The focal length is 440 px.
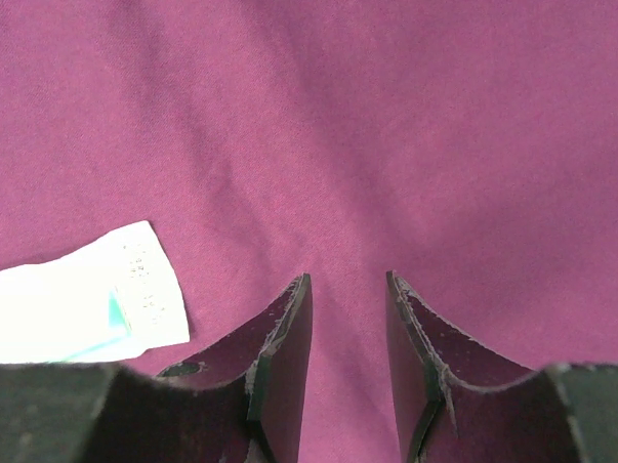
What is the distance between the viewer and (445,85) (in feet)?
0.636

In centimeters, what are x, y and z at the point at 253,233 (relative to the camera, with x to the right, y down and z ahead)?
(-2.5, 0.1, 20.6)

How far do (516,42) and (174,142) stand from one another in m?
0.157

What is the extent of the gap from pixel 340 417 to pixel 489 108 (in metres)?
0.169

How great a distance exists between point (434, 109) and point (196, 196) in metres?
0.113

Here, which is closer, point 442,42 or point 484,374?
point 484,374

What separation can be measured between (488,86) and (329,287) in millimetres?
118

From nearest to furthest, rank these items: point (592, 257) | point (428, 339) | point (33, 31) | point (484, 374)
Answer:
point (484, 374), point (428, 339), point (33, 31), point (592, 257)

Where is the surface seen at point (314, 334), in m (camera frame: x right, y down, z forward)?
(0.003, 0.050, 0.217)

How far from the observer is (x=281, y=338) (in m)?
0.092

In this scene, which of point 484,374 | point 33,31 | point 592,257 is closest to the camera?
point 484,374

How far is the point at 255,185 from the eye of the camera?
20.2cm

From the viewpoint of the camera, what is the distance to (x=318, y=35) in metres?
0.189

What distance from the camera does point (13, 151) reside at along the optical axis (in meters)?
0.198

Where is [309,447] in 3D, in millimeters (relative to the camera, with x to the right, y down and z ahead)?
(0, 112, 230)

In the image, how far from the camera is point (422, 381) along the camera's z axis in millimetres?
75

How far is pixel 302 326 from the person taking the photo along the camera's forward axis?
4.82 inches

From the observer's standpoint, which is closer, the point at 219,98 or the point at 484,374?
the point at 484,374

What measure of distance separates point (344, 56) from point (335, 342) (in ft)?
0.437

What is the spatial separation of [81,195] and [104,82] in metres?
0.049

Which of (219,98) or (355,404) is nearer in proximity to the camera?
(219,98)

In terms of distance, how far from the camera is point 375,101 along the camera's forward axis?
0.195 meters

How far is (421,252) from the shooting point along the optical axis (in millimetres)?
209
